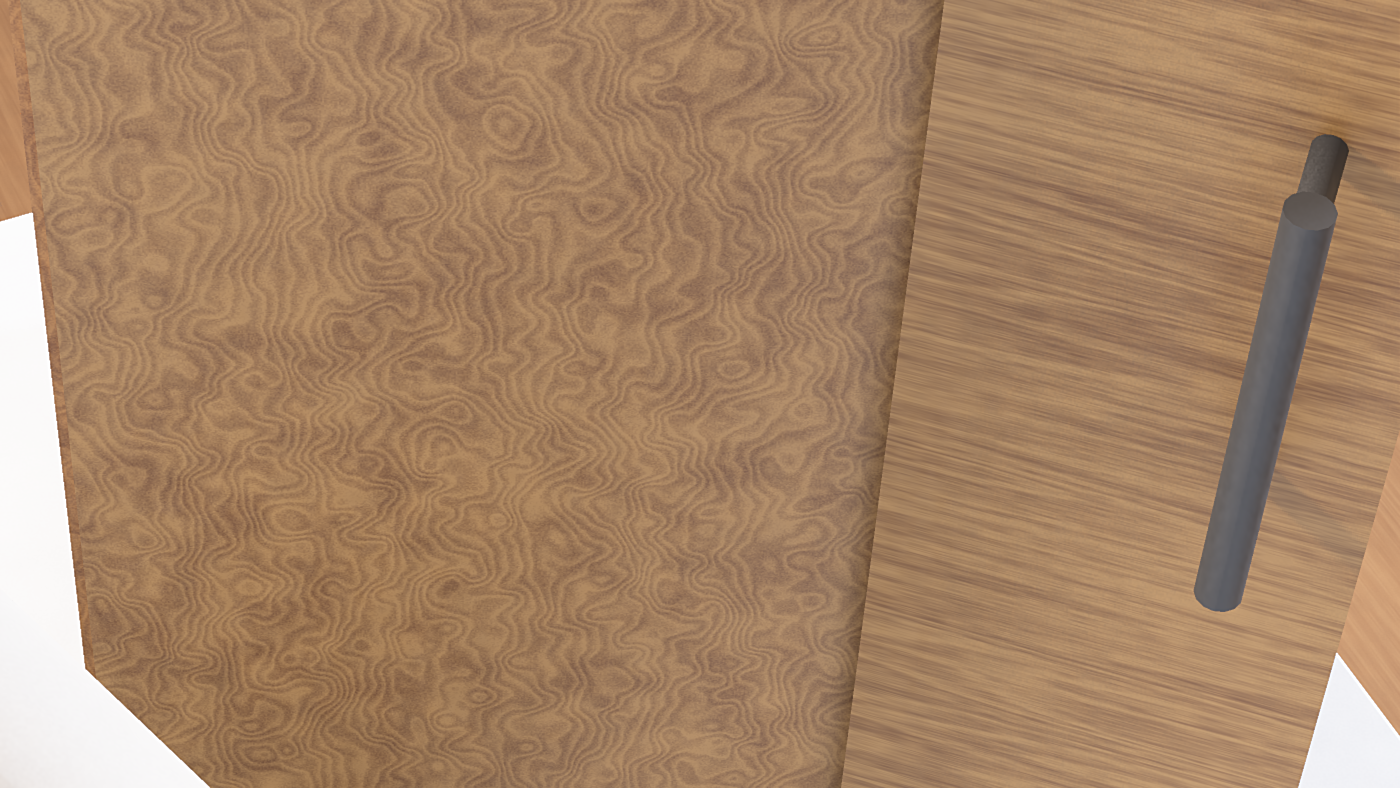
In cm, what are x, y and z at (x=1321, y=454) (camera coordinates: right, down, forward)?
(13.8, 1.3, 82.1)

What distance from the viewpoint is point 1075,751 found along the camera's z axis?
92.1 cm

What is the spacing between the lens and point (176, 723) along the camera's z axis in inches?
36.76

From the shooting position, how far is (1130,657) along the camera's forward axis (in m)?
0.889

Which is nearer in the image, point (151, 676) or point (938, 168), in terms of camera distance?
point (938, 168)

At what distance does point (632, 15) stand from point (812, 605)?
201 mm

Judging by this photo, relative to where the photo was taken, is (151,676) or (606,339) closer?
(606,339)

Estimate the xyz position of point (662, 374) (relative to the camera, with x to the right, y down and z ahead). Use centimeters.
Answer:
(-0.9, -0.4, 84.9)

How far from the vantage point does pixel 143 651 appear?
91.2 cm

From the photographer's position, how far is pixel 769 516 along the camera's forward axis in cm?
88.8

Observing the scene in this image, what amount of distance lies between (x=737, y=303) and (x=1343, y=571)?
152 mm

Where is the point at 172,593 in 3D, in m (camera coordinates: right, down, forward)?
(-0.128, 0.048, 0.896)

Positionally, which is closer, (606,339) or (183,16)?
(183,16)

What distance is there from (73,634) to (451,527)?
0.231 m

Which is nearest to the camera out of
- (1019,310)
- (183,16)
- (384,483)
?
(183,16)

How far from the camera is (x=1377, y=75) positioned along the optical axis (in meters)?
0.741

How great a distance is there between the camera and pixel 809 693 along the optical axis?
0.940 m

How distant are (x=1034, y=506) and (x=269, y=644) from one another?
19.4cm

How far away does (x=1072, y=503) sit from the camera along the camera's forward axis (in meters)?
0.857

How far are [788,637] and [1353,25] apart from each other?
25.5 cm

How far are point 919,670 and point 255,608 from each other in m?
0.164

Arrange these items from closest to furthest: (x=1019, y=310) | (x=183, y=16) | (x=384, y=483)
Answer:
(x=183, y=16) < (x=1019, y=310) < (x=384, y=483)

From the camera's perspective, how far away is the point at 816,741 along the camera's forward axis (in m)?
0.956
